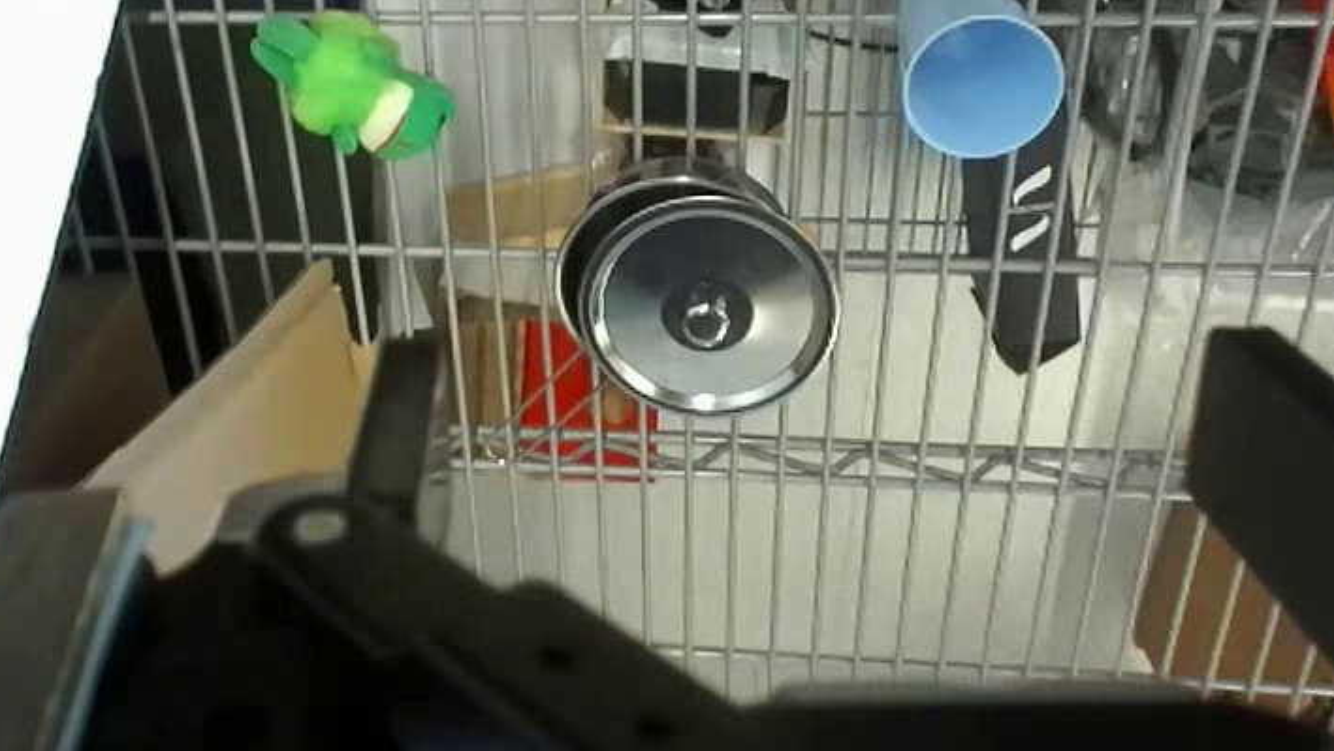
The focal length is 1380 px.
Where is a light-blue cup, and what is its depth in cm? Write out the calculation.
Position in the image: (977, 53)
Edges: (902, 59), (1060, 59)
Size in the image = 1060 − 902 = 158 px
Actual size ≈ 5.0 cm
Depth = focal length × actual size ÷ size in the image = 1380 × 5.0 ÷ 158 = 43.7 cm
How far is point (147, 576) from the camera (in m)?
0.11
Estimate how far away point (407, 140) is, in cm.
52.7
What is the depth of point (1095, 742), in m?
0.09
